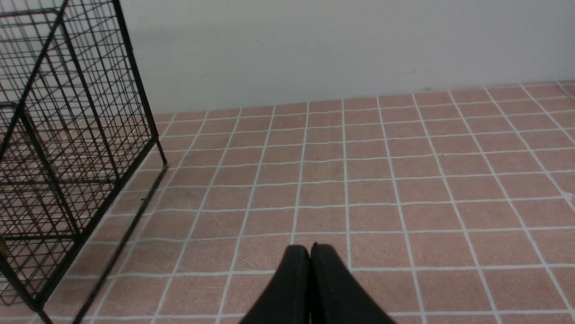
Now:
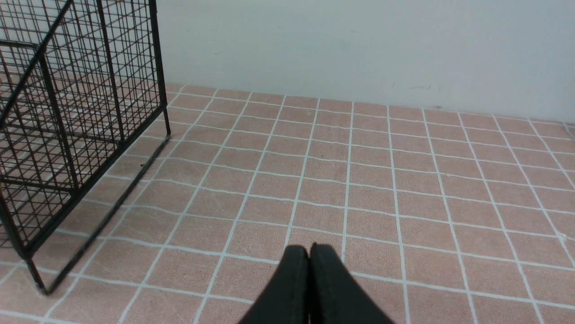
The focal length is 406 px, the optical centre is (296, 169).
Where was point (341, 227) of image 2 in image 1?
[344, 225]
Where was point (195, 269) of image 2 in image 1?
[204, 292]
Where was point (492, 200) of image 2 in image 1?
[492, 172]
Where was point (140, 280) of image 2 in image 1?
[153, 312]
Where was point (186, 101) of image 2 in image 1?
[179, 128]
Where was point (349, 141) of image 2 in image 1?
[343, 139]
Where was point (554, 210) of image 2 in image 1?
[557, 171]
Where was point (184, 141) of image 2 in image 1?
[181, 168]
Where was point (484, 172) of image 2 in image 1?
[482, 145]
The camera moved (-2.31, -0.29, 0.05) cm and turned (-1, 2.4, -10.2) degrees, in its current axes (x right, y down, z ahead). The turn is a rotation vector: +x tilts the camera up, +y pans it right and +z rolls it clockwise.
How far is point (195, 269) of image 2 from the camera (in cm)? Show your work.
Match in image 1: (204, 292)
Lens distortion: small
Without the rotation = (204, 292) rotated by (1, -2.4, 10.2) degrees = (167, 266)
Parallax in x = 167 - 195 = -28 px
Pixels from centre = 167 - 296 = -129 px
Depth = (focal length × move right - pixels from centre × move ahead) / parallax = (406 × (-2.31) - (-129) × 0.05) / (-28) = (-937.86 - (-6.45)) / (-28) = -931.41 / (-28) = 33.3 cm
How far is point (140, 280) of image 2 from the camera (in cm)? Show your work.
Match in image 1: (153, 312)
Lens distortion: small
Without the rotation = (153, 312) rotated by (1, -2.4, 10.2) degrees = (112, 277)
Parallax in x = 112 - 140 = -28 px
Pixels from centre = 112 - 296 = -184 px
Depth = (focal length × move right - pixels from centre × move ahead) / parallax = (406 × (-2.31) - (-184) × 0.05) / (-28) = (-937.86 - (-9.2)) / (-28) = -928.66 / (-28) = 33.2 cm
